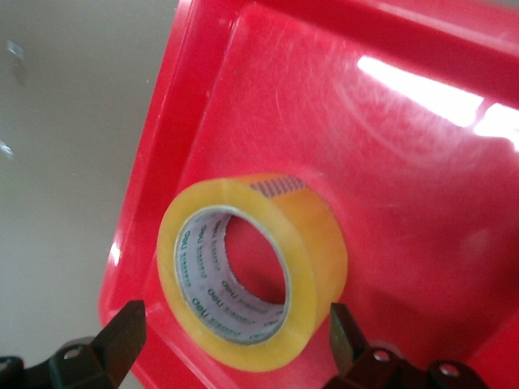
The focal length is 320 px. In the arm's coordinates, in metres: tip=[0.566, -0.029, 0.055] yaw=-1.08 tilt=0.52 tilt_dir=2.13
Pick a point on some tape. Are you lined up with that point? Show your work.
Tape: at (253, 334)
Going straight down, the gripper lands at: (287, 272)
Gap right in the image ≈ -0.005 m
Gap up in the image ≈ -0.027 m
Image right, in the arm's axes = (cos(yaw), sin(yaw)) = (cos(-1.08), sin(-1.08)) = (0.471, -0.882)
Image up, in the arm's axes = (-sin(yaw), cos(yaw)) = (0.882, 0.471)
Move = gap right × image right + gap up × image up = -0.005 × (0.471, -0.882) + (-0.027) × (0.882, 0.471) = (-0.026, -0.008) m
New position = tip + move = (0.566, -0.029) + (-0.026, -0.008) = (0.540, -0.037) m
Length of the move = √((-0.026)² + (-0.008)²) = 0.027 m
Lined up (within 0.02 m)? 0.027 ≥ 0.02, so no
